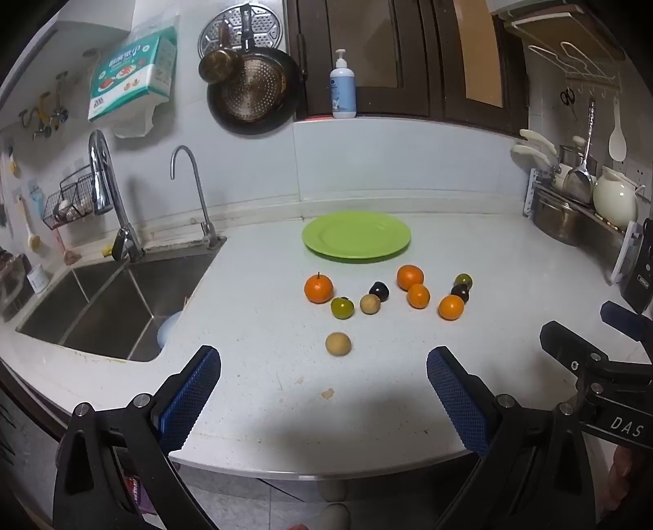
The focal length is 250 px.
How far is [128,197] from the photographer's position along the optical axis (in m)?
0.565

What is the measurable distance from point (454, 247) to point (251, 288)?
395mm

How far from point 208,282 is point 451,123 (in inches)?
28.79

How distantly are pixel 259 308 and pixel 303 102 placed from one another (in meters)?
0.520

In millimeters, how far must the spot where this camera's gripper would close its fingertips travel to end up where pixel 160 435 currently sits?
93

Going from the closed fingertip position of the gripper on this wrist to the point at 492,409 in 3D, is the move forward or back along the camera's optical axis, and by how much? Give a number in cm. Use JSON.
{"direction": "back", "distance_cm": 7.3}

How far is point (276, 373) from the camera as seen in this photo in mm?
254

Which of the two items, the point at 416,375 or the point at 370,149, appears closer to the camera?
the point at 416,375

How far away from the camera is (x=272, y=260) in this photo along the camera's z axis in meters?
0.460

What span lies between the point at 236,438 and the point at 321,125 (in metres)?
0.600

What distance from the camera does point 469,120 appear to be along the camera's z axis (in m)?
0.532

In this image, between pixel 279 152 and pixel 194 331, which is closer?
pixel 194 331

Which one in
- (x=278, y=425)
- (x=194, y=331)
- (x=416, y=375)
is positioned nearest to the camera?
(x=278, y=425)

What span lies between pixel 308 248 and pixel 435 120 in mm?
512

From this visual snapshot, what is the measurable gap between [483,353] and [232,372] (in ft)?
0.966

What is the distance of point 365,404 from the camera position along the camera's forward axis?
0.217m

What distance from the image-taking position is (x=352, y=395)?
0.745ft

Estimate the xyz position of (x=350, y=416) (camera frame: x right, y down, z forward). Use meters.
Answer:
(0.025, 0.131, 0.207)

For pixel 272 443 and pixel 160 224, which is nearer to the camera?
pixel 272 443

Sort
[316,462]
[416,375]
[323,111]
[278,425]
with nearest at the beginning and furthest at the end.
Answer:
[316,462], [278,425], [416,375], [323,111]

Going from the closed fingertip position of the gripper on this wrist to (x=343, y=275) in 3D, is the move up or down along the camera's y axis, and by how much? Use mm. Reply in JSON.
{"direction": "up", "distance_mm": 36}

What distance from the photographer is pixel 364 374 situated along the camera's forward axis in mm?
247

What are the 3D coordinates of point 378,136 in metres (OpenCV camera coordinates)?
(0.131, -0.335, 0.524)

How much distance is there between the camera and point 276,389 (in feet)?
0.782

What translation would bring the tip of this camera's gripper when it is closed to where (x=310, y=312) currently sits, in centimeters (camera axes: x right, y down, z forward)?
(-1.7, 1.3, 20.4)

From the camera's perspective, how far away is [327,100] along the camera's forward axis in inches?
20.59

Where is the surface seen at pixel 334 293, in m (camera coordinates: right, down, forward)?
(0.015, 0.025, 0.364)
